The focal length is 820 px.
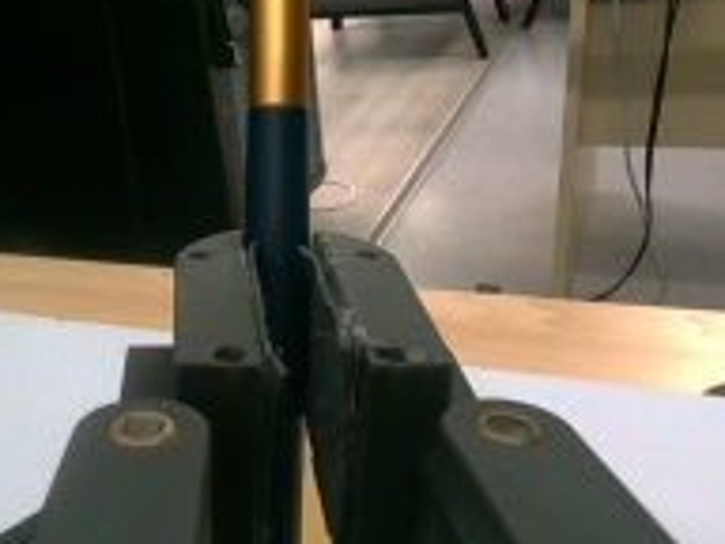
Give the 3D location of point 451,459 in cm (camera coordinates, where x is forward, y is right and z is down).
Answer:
(7.4, 0.8, 1.7)

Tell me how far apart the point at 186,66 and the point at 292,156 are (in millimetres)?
1381

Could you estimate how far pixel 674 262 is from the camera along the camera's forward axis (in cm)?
184.3

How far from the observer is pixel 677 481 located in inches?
12.52

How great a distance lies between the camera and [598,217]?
6.664ft

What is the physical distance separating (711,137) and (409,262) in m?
0.685

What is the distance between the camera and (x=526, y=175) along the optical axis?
226.5 cm

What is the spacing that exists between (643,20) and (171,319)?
3.771 feet

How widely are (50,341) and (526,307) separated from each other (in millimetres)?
261

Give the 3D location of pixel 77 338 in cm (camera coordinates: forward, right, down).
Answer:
(43.0, -15.6, 3.6)

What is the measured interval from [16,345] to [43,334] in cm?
1.6

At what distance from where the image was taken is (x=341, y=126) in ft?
9.070

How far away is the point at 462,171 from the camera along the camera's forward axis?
2327mm

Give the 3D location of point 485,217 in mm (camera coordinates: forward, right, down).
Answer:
(2087, 287, -129)

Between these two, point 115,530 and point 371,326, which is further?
point 371,326

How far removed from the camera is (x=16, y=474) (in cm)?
33.7

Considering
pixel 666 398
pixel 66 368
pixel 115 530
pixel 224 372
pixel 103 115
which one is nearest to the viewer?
pixel 115 530

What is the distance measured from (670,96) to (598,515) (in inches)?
58.04

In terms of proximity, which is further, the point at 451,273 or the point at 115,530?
the point at 451,273

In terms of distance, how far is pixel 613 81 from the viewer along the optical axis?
145.9 cm

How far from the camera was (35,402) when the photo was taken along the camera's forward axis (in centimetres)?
38.2

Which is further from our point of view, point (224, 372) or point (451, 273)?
point (451, 273)

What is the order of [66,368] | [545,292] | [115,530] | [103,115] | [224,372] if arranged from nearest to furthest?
[115,530] < [224,372] < [66,368] < [103,115] < [545,292]
